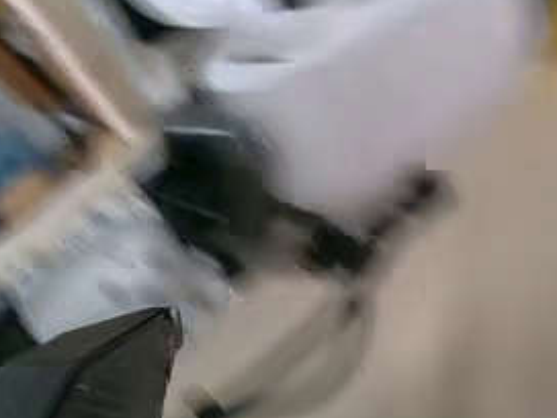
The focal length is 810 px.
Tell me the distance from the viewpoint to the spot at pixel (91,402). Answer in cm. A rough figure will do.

About 8 cm.

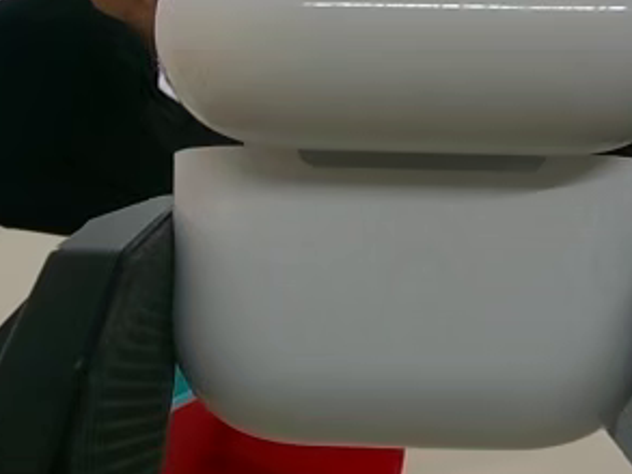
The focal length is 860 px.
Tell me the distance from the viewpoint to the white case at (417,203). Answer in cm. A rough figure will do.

About 9 cm.

